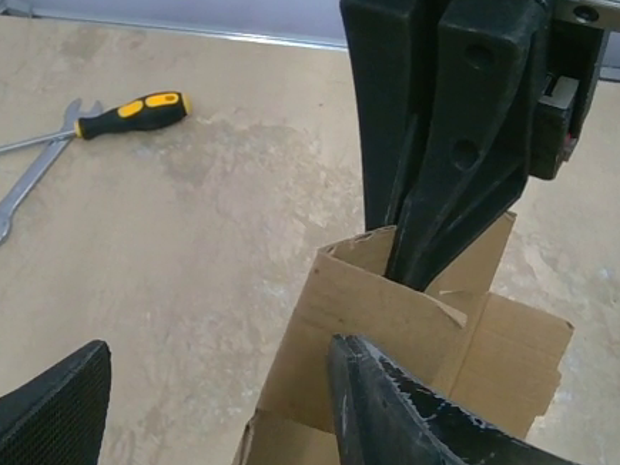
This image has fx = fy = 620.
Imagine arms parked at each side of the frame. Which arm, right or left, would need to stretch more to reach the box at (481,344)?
Left
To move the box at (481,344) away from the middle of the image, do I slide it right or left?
Right
